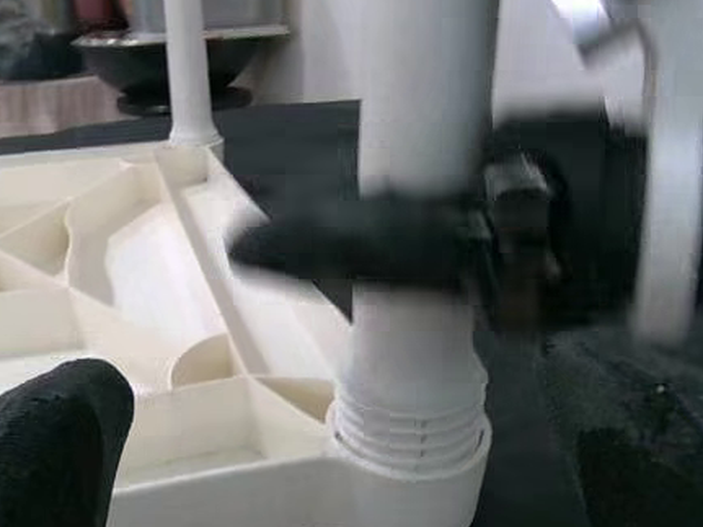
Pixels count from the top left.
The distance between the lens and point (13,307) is 32 cm.
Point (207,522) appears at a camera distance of 20 cm.
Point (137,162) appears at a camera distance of 57 cm.
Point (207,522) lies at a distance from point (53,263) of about 26 cm.
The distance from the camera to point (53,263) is 40 cm.
